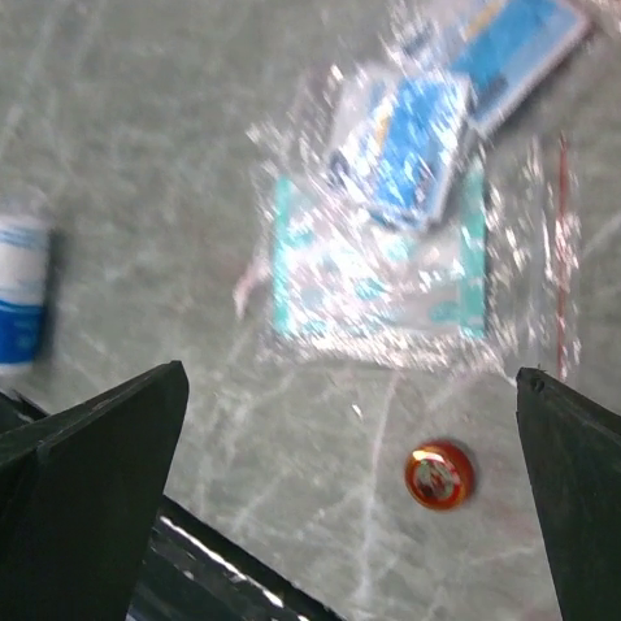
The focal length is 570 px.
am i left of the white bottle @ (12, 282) no
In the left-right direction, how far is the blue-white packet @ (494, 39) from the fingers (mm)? right by 48 mm
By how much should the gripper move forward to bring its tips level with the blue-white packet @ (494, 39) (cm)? 11.1 cm
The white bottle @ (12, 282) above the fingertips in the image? yes
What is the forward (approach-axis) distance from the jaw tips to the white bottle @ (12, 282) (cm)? 11.4 cm
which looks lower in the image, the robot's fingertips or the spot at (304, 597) the spot at (304, 597)
